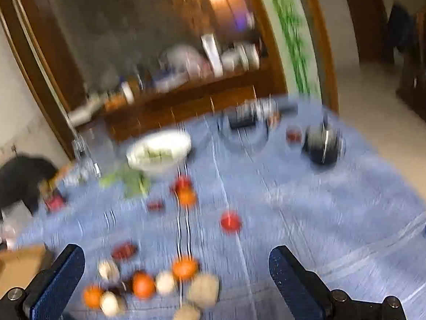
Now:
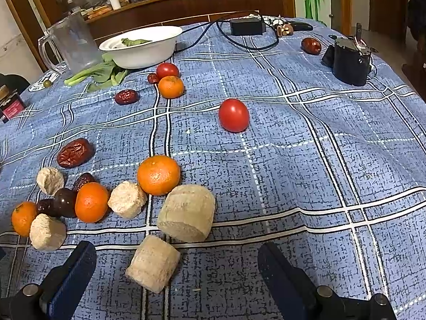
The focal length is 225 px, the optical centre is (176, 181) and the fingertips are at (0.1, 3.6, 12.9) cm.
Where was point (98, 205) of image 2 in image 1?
[149, 288]
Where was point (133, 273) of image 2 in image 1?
out of view
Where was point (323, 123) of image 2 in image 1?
[293, 213]
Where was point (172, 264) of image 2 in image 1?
[196, 317]
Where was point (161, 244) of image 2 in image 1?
[190, 307]
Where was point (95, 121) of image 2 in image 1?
[135, 226]
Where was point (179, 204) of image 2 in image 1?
[198, 285]
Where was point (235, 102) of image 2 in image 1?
[232, 211]
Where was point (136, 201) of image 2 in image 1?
[173, 284]
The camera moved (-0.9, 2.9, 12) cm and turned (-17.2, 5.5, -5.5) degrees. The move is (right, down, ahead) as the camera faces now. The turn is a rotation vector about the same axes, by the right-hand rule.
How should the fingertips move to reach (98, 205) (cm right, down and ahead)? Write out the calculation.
Match in image 1: (149, 288)
Lens distortion: significant, but it mostly cancels in the depth
With the camera's turn undone = (149, 288) rotated by (17.2, -5.5, 5.5) degrees = (124, 211)
Disparity in x = 124 − 98 = 26 px
Pixels from centre = 124 − 176 = -52 px
Depth = (focal length × move right − pixels from centre × move ahead) / disparity = (225 × (-0.9) − (-52) × 12) / 26 = (-202.5 − (-624)) / 26 = 421.5 / 26 = 16.2 cm
Right of the camera ≈ -5.9 cm
Down from the camera ≈ 1.8 cm
Offset = (right, down, depth) − fingertips = (-5.9, 1.8, 16.2) − (0.1, 3.6, 12.9) = (-6.0, -1.8, 3.3) cm
Between the fingers? no
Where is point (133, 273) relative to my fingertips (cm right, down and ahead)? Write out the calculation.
Match in image 1: out of view, so can't triangulate
Depth by eye ≈ 12.5 cm
Right of the camera ≈ -2.6 cm
Down from the camera ≈ 5.5 cm
Offset = (right, down, depth) − fingertips = (-2.6, 5.5, 12.5) − (0.1, 3.6, 12.9) = (-2.7, 1.9, -0.4) cm
Between the fingers? maybe
